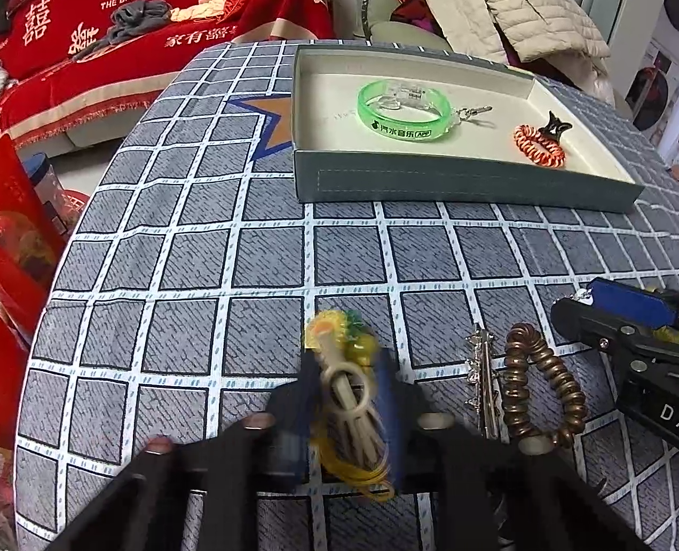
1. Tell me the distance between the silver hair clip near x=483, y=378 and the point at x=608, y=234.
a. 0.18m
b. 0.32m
a
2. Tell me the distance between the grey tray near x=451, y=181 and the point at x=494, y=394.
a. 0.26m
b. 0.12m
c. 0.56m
b
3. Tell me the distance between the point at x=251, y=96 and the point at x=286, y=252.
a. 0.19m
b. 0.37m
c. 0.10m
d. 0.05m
a
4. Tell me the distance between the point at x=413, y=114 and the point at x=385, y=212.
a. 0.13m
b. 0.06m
a
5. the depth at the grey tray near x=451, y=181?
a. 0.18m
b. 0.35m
a
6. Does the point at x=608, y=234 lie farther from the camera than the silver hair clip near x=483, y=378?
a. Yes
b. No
a
